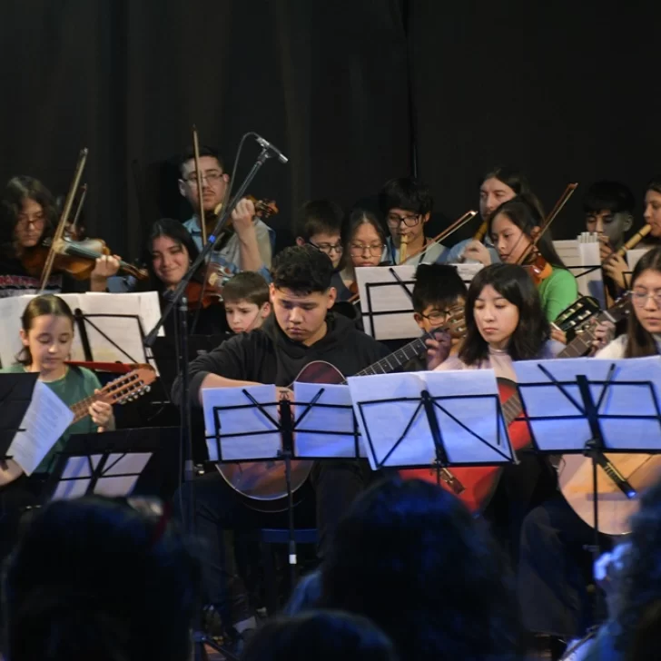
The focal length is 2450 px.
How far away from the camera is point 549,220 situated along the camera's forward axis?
1120cm

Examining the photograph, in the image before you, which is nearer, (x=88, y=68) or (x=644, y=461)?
(x=644, y=461)

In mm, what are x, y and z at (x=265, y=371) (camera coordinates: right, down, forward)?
(-237, 151, 8953)

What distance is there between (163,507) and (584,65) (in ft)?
37.1

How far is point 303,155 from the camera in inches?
543

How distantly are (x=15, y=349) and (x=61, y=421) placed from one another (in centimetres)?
151

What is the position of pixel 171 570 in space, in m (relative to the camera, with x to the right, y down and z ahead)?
(-0.17, 0.26, 2.69)

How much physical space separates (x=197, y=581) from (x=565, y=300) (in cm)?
757

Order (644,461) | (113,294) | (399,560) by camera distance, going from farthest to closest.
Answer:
(113,294) → (644,461) → (399,560)

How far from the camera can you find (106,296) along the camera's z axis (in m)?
9.84

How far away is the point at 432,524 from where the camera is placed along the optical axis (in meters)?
3.15

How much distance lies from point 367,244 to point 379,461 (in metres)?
4.05

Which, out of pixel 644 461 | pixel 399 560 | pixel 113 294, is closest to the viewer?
pixel 399 560

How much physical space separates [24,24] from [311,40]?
1.71 meters

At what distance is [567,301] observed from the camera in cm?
1022

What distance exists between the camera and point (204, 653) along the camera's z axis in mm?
7414

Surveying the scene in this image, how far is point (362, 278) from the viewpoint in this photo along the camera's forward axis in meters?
9.81

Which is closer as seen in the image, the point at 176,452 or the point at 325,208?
the point at 176,452

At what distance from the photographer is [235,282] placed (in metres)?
10.4

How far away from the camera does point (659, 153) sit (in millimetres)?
13906

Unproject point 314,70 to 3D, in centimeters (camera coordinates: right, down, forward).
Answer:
(-9, -149, 1400)

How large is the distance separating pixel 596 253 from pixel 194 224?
8.18 ft
